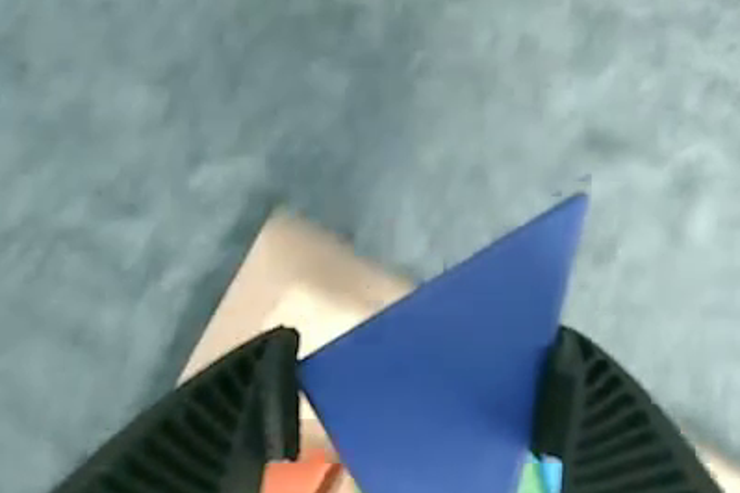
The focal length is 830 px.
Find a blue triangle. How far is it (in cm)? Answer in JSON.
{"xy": [451, 393], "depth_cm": 11.5}
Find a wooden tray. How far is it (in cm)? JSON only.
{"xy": [290, 278], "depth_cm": 16.4}
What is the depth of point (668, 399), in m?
0.170
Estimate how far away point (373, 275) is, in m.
0.162
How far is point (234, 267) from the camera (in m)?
0.172
